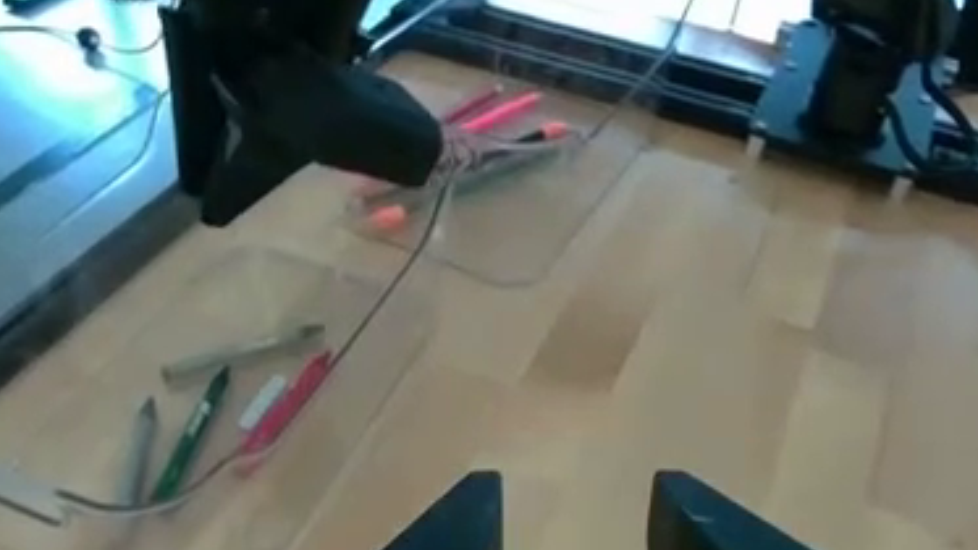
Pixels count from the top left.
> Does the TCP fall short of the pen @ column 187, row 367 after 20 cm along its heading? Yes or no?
yes
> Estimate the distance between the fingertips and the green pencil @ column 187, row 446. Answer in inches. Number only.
14.1
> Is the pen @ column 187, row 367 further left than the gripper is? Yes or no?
yes
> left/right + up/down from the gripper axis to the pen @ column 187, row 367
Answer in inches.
left by 7.2 and down by 3.9
